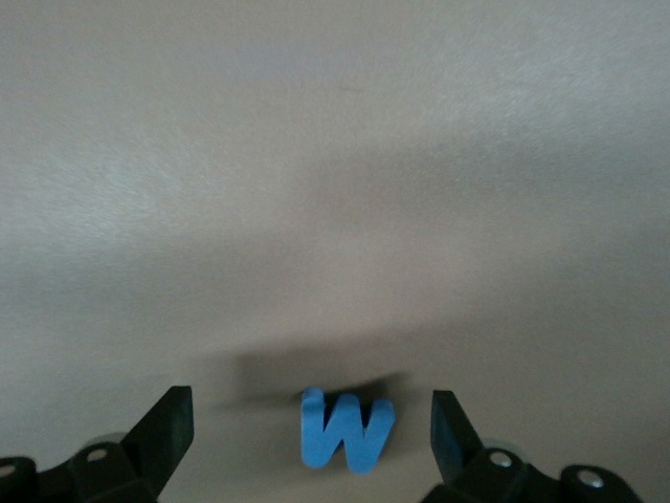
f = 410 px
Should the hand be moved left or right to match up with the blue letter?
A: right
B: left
A: right
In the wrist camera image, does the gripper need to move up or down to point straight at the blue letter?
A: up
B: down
B: down
